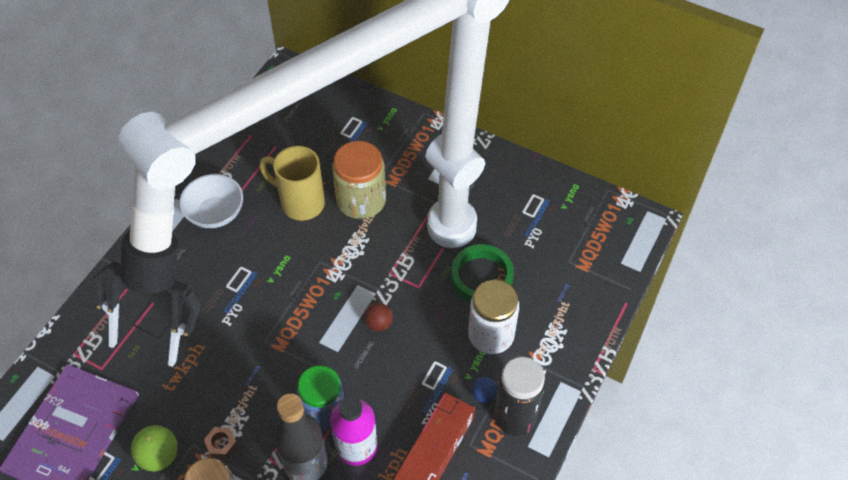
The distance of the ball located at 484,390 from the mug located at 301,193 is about 0.42 m.
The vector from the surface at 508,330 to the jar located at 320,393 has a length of 0.28 m.
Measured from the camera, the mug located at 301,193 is 1.57 m away.
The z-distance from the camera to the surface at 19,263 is 2.34 m.
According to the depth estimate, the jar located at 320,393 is 1.36 m from the camera.
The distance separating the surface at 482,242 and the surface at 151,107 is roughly 1.32 m.
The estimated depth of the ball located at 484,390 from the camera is 1.43 m.
